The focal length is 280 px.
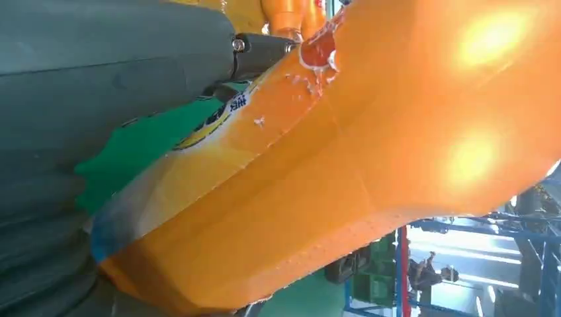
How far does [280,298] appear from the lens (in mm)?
560

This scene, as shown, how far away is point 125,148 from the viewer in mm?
278

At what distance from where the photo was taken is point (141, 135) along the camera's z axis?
29.4 centimetres
